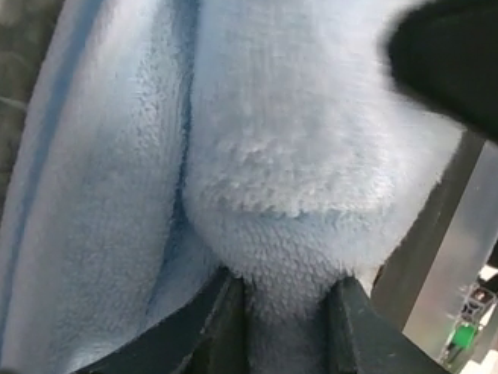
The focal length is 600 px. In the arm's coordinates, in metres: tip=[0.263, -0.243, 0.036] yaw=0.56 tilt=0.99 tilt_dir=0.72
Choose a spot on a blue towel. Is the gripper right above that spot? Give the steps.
Blue towel: at (219, 122)
Spot straight below the gripper: (196, 223)
Error right in the picture ≈ -0.009 m, after correcting for the viewing angle (in raw pixels, the point is right of the landing spot)
Error up in the picture ≈ 0.047 m
Picture right, in the arm's axes = (cos(yaw), sin(yaw)) = (cos(0.56), sin(0.56)) = (0.847, 0.531)
Picture up, in the arm's axes = (-sin(yaw), cos(yaw)) = (-0.531, 0.847)
Move = error right · picture right + error up · picture up = -0.009 · (0.847, 0.531) + 0.047 · (-0.531, 0.847) = (-0.033, 0.035) m
Goal = tip + move = (0.263, -0.243) + (-0.033, 0.035) = (0.230, -0.208) m
Distance to move = √((-0.033)² + 0.035²) = 0.048 m
Lined up (within 0.02 m)? 0.048 ≥ 0.02, so no
